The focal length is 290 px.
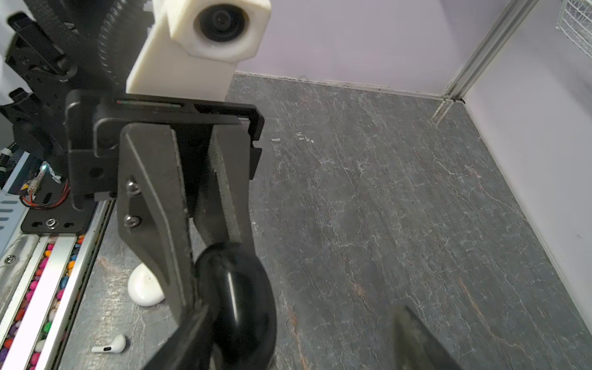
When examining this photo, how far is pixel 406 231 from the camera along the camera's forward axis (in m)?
0.476

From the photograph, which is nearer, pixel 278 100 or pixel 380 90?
pixel 278 100

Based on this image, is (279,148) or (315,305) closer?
(315,305)

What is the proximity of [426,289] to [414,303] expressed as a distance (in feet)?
0.100

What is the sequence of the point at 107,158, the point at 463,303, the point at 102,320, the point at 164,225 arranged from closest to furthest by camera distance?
the point at 164,225, the point at 107,158, the point at 102,320, the point at 463,303

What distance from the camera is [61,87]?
0.224 metres

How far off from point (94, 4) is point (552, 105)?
2.310 ft

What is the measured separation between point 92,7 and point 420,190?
514 mm

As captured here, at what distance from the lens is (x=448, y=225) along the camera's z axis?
499 millimetres

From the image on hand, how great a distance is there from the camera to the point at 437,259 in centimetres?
46.2

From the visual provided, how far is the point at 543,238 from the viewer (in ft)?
1.731

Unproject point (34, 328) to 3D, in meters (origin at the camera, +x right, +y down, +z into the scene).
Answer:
(-0.281, 0.143, 0.329)

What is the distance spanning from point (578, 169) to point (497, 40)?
0.308 metres

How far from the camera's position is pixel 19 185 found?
398mm

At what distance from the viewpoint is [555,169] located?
51.9 centimetres

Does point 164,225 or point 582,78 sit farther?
point 582,78

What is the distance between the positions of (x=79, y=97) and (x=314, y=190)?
1.243ft

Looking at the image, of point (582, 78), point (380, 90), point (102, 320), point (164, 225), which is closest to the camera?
point (164, 225)

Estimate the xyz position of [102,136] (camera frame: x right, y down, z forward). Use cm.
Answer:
(-8.8, -2.1, 13.2)

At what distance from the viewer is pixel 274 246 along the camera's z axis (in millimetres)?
422

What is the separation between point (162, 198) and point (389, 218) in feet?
1.380

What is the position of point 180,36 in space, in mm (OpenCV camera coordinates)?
(-44, -53, 106)

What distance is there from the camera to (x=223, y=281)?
0.105m
